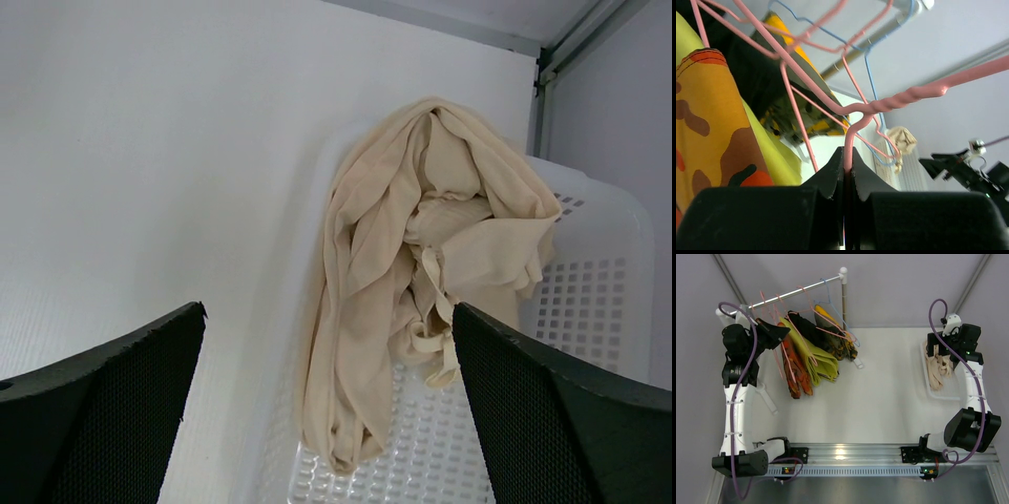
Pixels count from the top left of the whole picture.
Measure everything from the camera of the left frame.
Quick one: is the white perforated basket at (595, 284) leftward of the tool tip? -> no
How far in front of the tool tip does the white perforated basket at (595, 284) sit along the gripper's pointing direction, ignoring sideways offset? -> 11.8 centimetres
